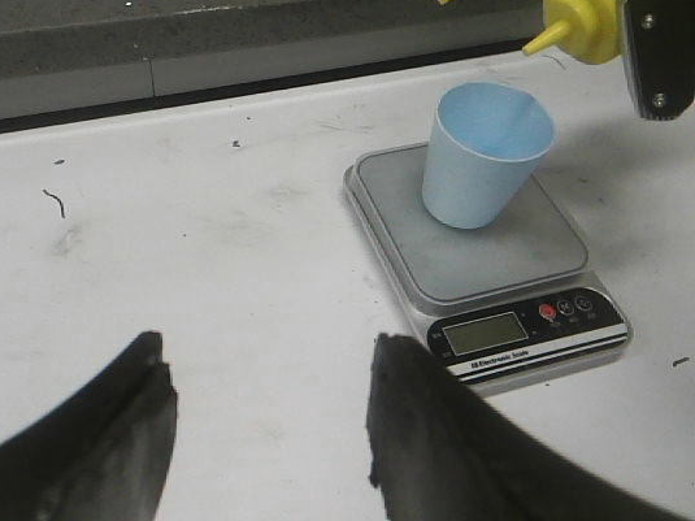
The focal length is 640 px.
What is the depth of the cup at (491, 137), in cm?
43.1
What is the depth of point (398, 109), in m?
0.593
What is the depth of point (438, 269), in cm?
43.6
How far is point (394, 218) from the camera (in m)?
0.462
